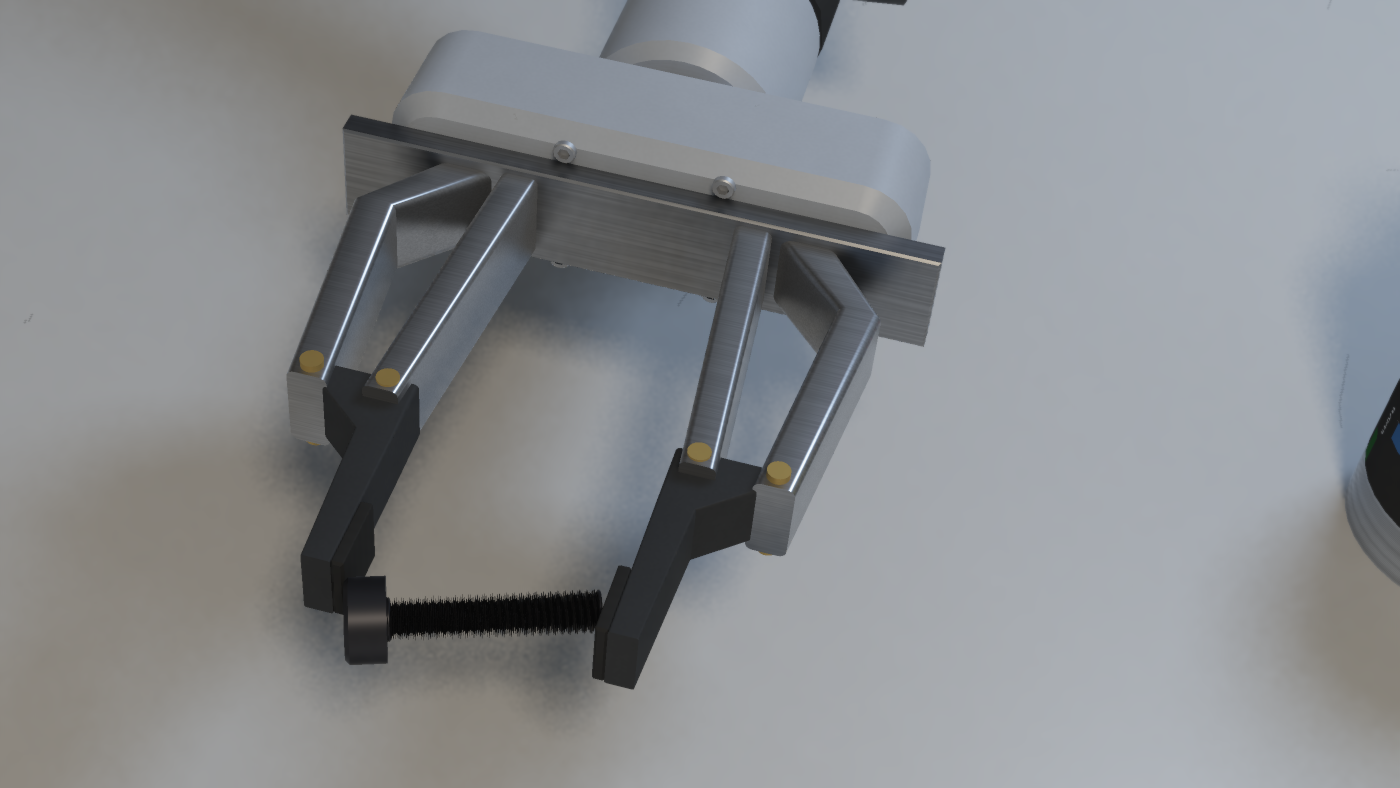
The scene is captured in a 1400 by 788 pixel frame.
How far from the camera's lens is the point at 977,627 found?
504mm

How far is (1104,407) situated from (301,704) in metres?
0.228

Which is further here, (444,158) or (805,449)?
(444,158)

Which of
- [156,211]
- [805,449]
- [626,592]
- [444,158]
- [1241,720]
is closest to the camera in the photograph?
[626,592]

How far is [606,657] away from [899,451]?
0.614 ft

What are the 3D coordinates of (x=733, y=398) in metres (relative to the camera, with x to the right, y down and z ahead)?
(0.006, 0.001, 0.406)

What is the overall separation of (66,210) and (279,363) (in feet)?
0.262

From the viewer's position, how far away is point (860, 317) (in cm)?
42.5

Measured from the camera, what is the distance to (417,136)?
1.477 ft

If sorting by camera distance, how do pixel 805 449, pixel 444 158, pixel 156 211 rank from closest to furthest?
pixel 805 449 → pixel 444 158 → pixel 156 211

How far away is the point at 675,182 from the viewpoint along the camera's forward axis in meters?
0.445

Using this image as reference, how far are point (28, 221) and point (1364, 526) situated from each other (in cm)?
35.1

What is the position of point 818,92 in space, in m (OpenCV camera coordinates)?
(0.036, -0.092, 0.654)

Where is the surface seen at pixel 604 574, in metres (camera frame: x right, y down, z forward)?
(-0.022, 0.042, 0.500)

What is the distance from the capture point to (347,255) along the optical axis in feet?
1.398

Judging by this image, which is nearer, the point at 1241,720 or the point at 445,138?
the point at 445,138

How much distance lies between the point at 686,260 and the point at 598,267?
20mm

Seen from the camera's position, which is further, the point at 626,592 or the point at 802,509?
the point at 802,509

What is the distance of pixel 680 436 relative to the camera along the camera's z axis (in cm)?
53.7

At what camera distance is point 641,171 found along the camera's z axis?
445 millimetres

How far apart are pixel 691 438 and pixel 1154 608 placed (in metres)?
0.169

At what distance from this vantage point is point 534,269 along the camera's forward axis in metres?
0.575

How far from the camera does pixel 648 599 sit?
37.3 centimetres
